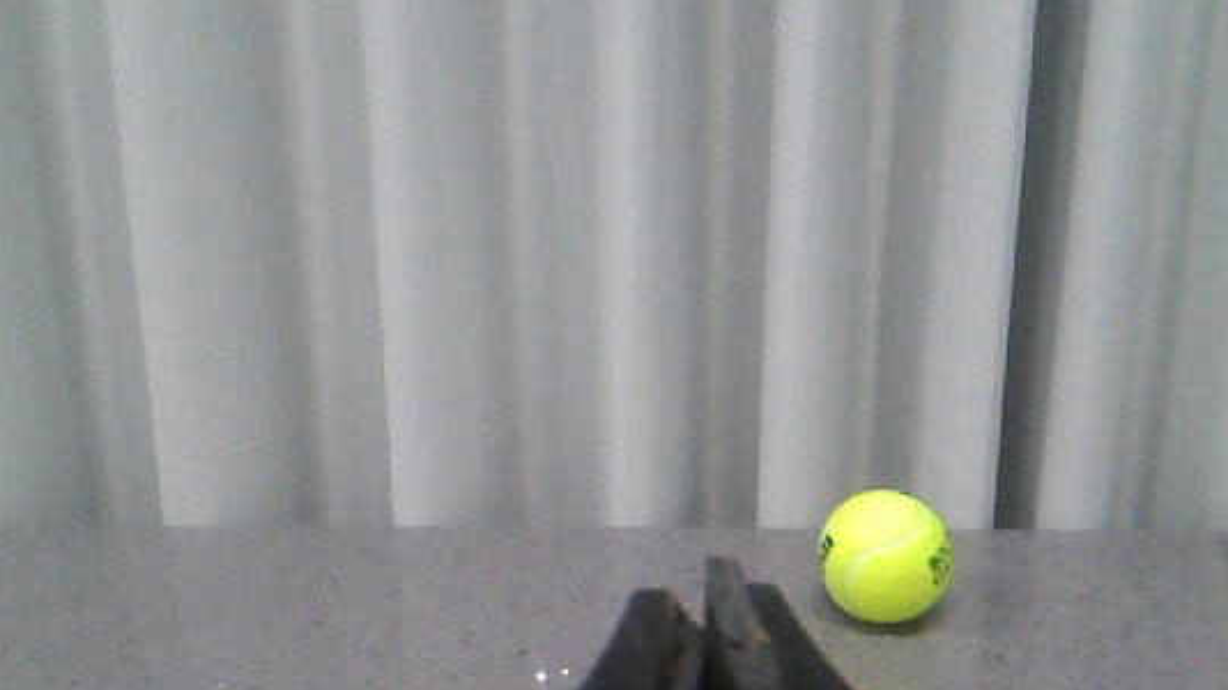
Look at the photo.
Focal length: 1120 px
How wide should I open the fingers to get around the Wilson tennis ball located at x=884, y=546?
6.6 cm
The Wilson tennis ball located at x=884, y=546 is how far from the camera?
55.3 cm
